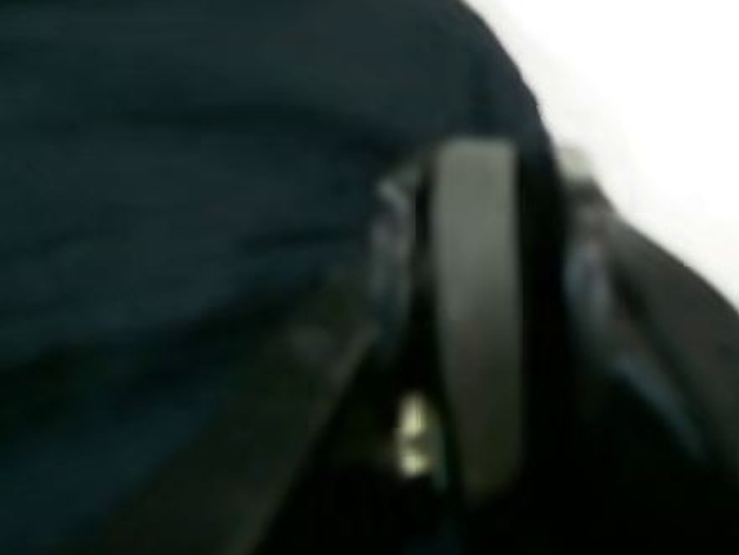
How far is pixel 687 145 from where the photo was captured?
0.116m

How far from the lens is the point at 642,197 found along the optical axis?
11.6 centimetres

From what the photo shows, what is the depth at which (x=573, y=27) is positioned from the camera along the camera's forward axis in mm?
124

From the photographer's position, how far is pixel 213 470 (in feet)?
0.238
